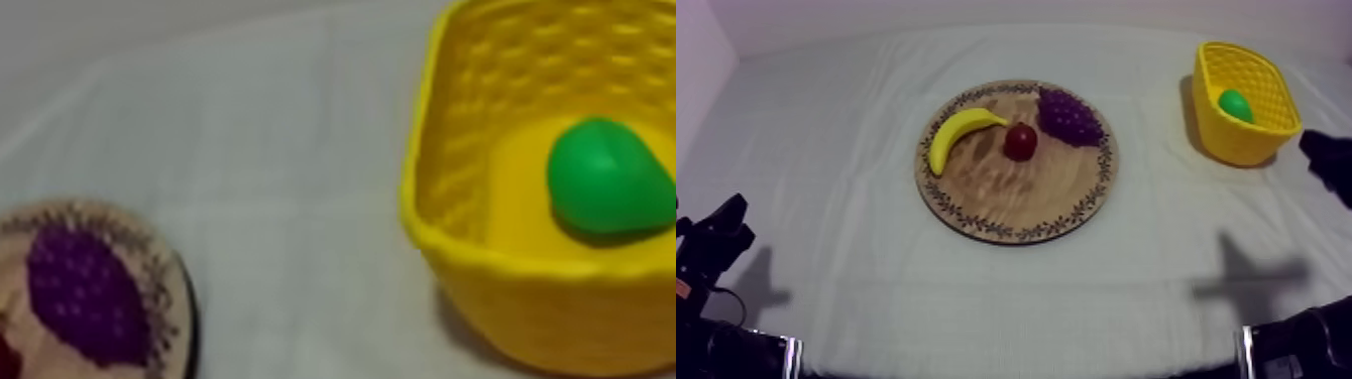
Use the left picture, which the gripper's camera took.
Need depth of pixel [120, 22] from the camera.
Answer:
About 67.5 centimeters.
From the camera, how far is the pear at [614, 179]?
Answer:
Somewhere near 40.0 centimeters.
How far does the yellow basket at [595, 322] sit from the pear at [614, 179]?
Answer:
Approximately 11.5 centimeters.
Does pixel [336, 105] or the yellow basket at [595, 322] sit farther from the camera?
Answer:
Farther: pixel [336, 105]
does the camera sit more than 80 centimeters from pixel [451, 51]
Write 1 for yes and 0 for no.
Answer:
0
